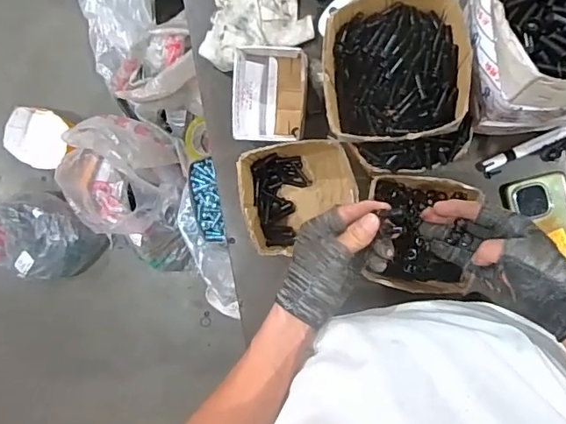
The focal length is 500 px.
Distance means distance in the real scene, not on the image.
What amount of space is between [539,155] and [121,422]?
133.2cm

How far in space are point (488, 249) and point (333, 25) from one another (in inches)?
11.59

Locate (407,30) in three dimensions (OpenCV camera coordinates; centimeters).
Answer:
(13.9, -20.3, 55.7)

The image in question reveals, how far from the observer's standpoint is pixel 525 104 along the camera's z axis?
48.0 cm

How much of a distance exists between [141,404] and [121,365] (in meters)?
0.126

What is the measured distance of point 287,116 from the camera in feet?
2.296

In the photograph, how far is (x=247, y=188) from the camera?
2.189 feet

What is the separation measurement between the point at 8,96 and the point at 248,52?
1071 mm

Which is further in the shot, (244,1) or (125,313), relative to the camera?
(125,313)

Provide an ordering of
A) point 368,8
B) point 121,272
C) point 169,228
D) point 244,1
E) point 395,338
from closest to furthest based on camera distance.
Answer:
point 395,338 → point 368,8 → point 244,1 → point 169,228 → point 121,272

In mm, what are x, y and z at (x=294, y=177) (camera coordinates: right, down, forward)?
(16, -48, 697)

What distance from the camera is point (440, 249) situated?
0.541 m

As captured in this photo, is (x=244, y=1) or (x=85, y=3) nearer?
(x=244, y=1)

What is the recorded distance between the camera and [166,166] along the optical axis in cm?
129.6

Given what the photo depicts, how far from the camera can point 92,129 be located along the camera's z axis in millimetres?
1180

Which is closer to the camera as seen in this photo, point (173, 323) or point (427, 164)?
point (427, 164)

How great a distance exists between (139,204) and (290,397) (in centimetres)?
78.0

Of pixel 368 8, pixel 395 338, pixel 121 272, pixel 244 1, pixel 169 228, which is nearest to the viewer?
pixel 395 338

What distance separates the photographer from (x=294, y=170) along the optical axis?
0.696 meters

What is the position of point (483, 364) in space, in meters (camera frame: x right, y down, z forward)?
(0.162, 0.124, 0.404)

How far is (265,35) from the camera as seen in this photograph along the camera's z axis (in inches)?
27.07

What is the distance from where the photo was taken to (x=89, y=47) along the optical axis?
4.532ft

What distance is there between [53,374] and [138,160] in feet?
2.573
